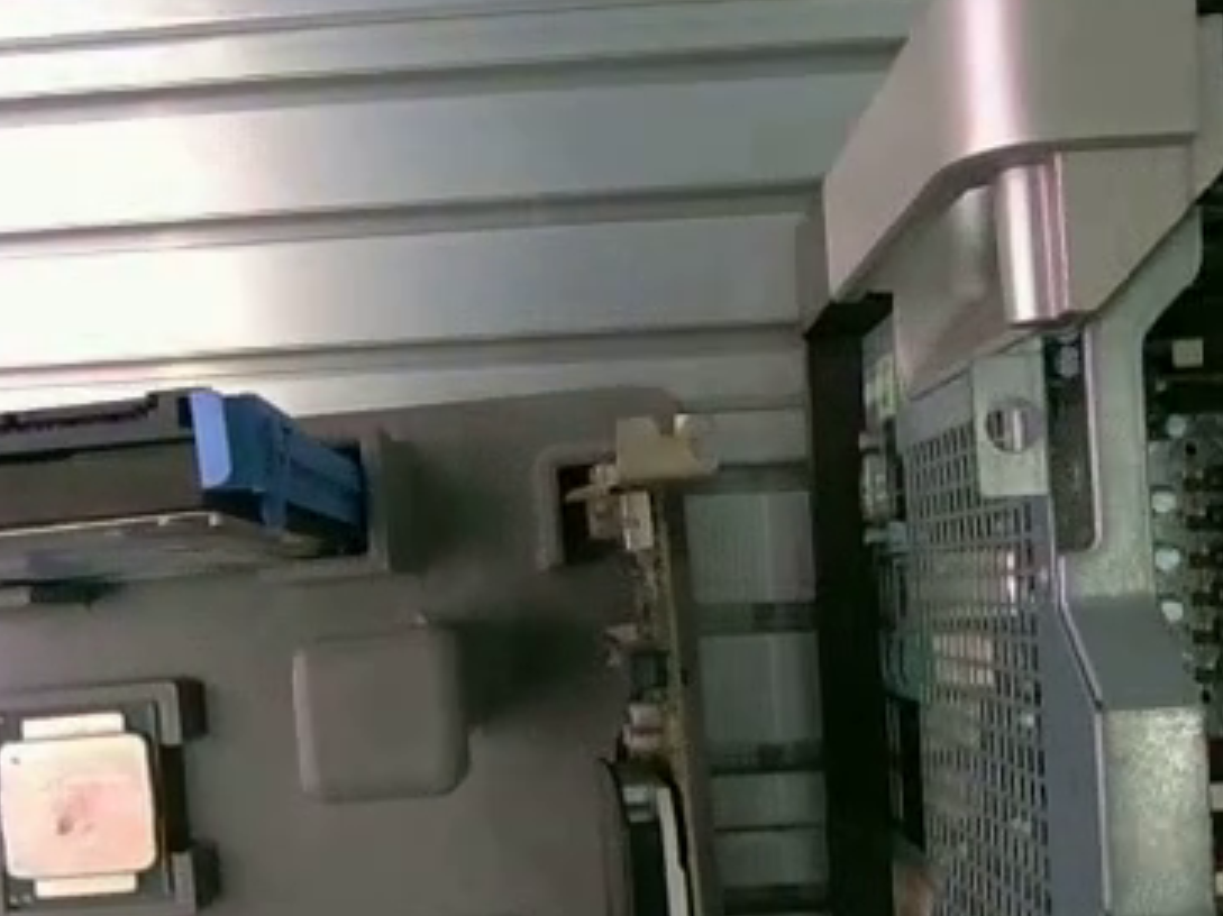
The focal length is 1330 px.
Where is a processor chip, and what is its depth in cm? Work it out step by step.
Position in the image: (75, 793)
Edge pixels: (71, 734), (84, 892)
Size in the image = √((84 − 71)² + (892 − 734)²) = 159 px
Physical size ≈ 4.4 cm
Depth = focal length × physical size ÷ size in the image = 1330 × 4.4 ÷ 159 = 36.8 cm
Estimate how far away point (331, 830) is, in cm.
37.1
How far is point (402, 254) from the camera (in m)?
0.379
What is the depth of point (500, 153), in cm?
37.9
